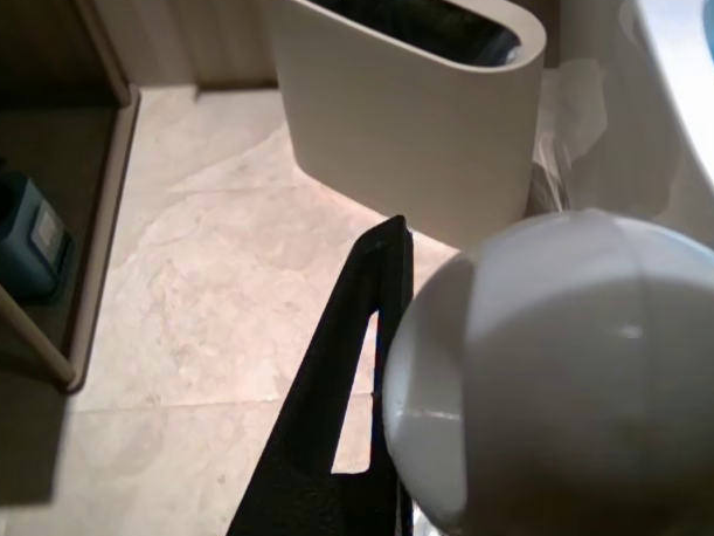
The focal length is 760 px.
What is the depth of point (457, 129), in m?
0.783
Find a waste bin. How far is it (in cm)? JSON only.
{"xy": [408, 52], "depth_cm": 71.7}
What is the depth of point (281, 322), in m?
0.913
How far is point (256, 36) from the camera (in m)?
1.045
